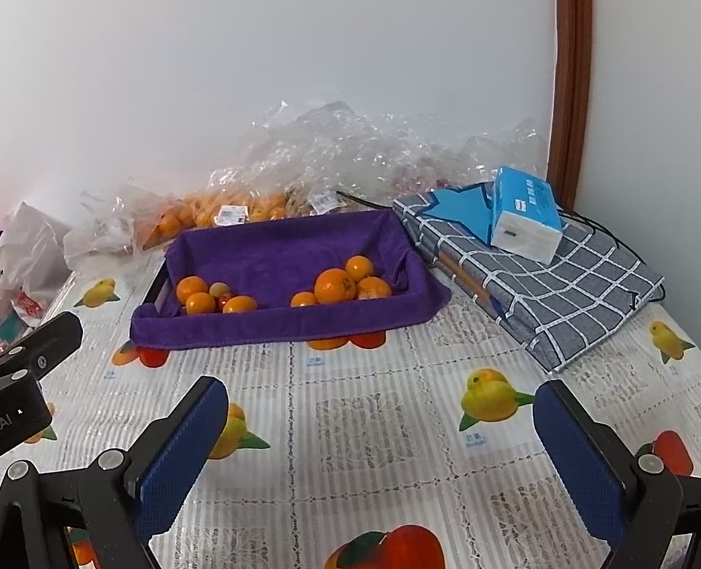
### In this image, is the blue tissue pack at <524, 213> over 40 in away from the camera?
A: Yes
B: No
B: No

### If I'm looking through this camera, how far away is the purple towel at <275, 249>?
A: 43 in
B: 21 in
B: 21 in

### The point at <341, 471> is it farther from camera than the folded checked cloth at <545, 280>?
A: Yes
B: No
B: No

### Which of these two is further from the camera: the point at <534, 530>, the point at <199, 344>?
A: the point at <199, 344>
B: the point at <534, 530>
A: the point at <199, 344>

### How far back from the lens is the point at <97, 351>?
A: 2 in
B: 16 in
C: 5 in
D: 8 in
B: 16 in

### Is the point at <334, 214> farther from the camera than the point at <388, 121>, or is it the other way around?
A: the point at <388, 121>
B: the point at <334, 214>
A: the point at <388, 121>

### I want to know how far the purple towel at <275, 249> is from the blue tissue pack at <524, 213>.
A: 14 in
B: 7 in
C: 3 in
A: 14 in

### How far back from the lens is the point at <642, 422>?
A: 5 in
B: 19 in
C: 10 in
C: 10 in

